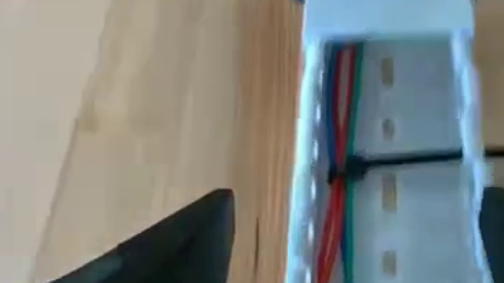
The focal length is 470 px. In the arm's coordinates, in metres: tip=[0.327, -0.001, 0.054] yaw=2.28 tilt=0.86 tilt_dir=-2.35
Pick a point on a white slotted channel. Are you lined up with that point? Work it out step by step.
White slotted channel: at (391, 139)
Spot straight below the gripper: (361, 267)
Offset right in the picture ≈ 0.014 m
Offset up in the picture ≈ 0.049 m
Picture right, in the arm's axes = (cos(yaw), sin(yaw)) = (cos(2.28), sin(2.28)) = (-0.651, 0.759)
Picture up, in the arm's axes = (-sin(yaw), cos(yaw)) = (-0.759, -0.651)
Move = offset right × picture right + offset up × picture up = 0.014 × (-0.651, 0.759) + 0.049 × (-0.759, -0.651) = (-0.046, -0.021) m
Goal = tip + move = (0.327, -0.001) + (-0.046, -0.021) = (0.281, -0.022) m
Length of the move = √((-0.046)² + (-0.021)²) = 0.051 m
Lined up (within 0.02 m)? 0.051 ≥ 0.02, so no
